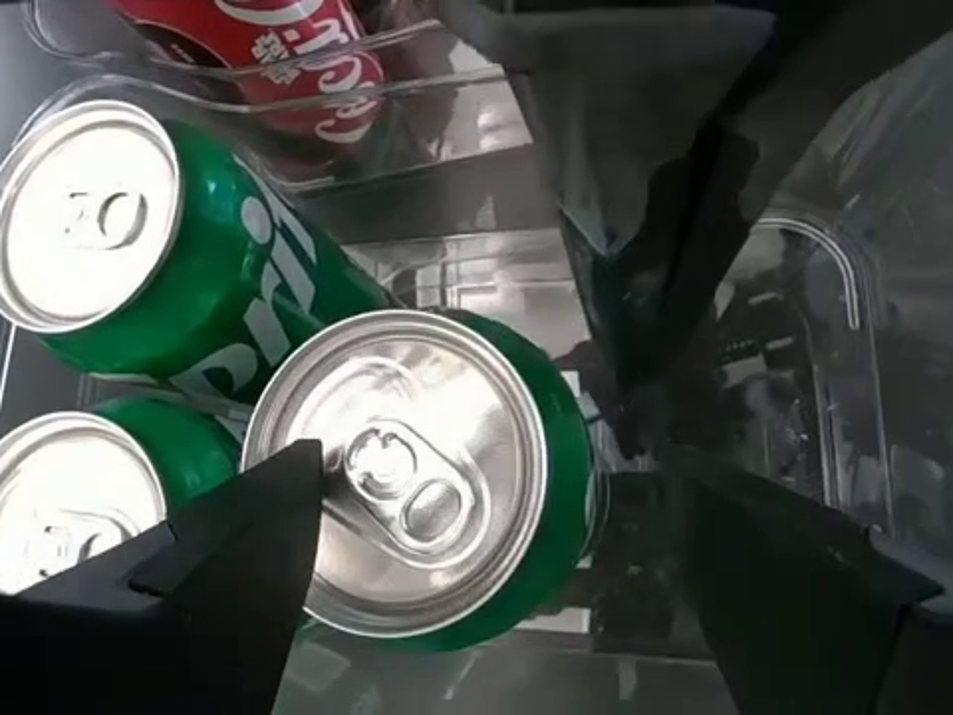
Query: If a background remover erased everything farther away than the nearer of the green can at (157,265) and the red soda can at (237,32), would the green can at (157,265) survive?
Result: yes
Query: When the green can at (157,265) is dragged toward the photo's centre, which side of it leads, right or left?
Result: right
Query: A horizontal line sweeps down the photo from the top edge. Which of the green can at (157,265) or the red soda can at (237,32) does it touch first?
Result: the red soda can
